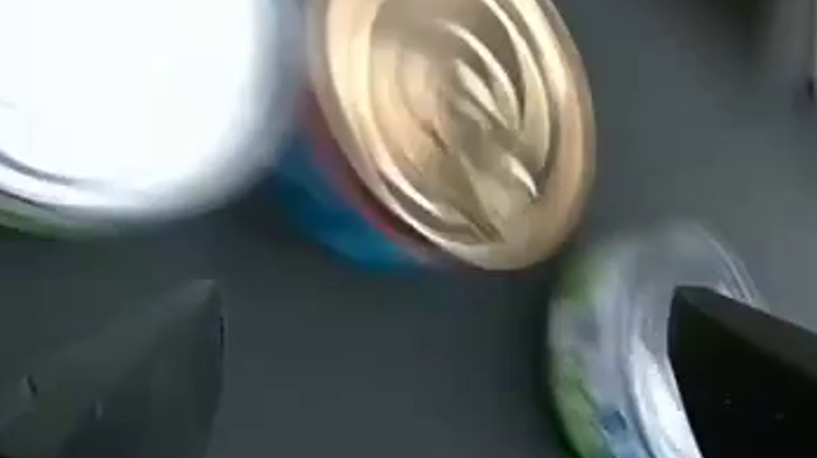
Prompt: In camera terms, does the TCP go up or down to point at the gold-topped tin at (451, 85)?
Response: up

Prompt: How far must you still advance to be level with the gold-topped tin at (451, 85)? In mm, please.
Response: 73

